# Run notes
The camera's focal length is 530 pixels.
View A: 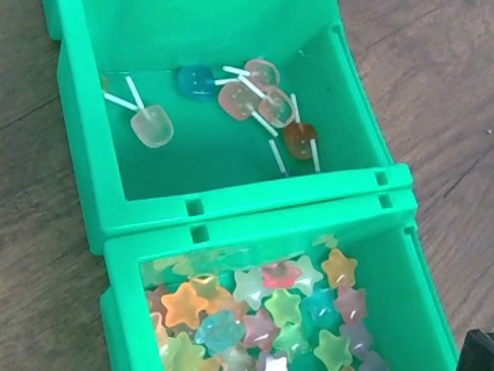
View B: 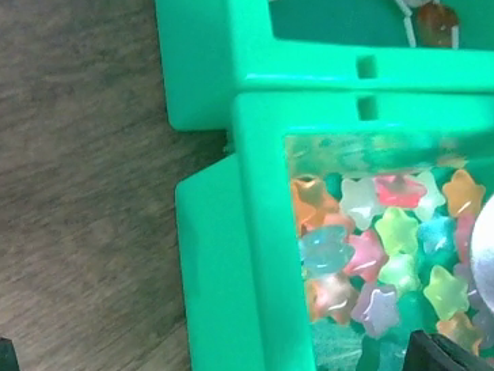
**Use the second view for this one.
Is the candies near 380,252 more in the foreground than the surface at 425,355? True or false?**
false

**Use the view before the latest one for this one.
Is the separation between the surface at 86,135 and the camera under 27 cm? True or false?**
true

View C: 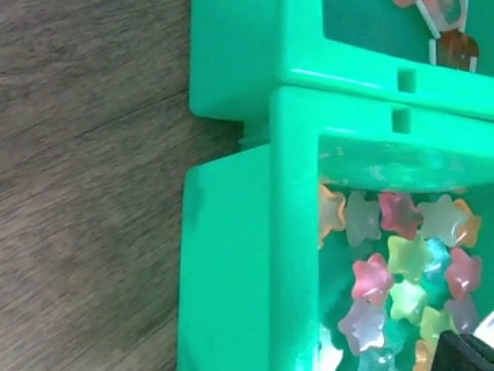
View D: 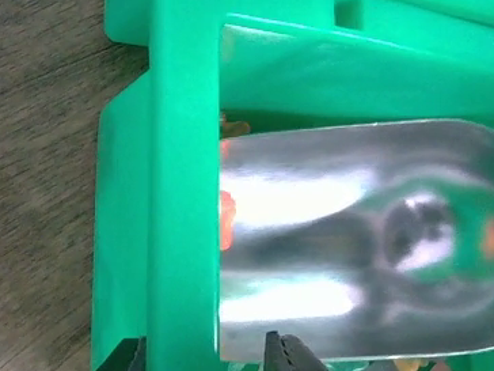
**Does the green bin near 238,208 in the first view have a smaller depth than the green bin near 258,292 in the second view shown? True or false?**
false

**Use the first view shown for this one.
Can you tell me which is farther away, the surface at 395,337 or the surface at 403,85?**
surface at 403,85

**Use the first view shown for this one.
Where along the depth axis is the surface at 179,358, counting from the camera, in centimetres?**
24.3

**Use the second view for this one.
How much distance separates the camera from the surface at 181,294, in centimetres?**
18.6

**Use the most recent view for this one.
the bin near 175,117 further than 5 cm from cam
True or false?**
true

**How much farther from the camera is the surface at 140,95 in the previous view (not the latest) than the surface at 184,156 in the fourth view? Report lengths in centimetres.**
9.9

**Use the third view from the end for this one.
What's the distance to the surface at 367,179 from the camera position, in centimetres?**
21.8

